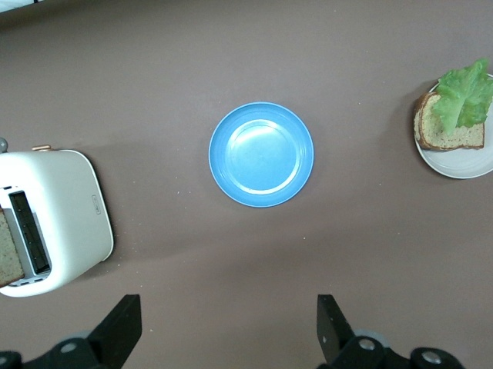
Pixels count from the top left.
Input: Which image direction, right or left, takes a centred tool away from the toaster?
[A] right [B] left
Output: A
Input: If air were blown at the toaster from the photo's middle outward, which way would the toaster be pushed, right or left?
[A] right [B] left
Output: B
